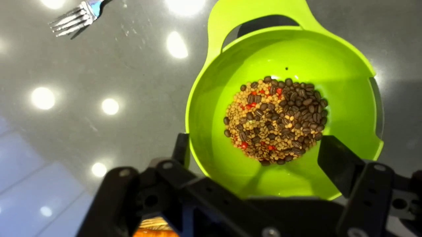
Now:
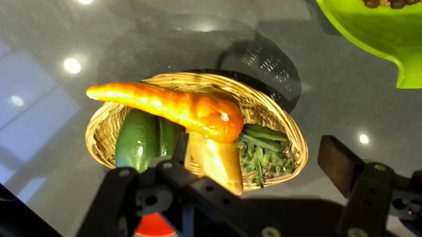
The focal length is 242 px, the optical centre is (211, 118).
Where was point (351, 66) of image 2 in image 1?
hidden
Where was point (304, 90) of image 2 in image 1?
hidden
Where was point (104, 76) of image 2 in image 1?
hidden
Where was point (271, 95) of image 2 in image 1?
hidden
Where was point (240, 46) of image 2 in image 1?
hidden
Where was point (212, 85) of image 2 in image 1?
hidden
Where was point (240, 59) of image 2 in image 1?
hidden
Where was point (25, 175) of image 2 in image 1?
out of view
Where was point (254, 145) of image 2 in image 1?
out of view
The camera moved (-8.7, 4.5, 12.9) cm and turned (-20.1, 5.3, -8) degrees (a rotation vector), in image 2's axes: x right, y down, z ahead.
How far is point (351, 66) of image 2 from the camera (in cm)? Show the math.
In image 1: hidden, so can't triangulate
Estimated depth ≈ 25.2 cm
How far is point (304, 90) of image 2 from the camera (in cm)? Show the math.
In image 1: hidden, so can't triangulate
Estimated depth ≈ 27.7 cm
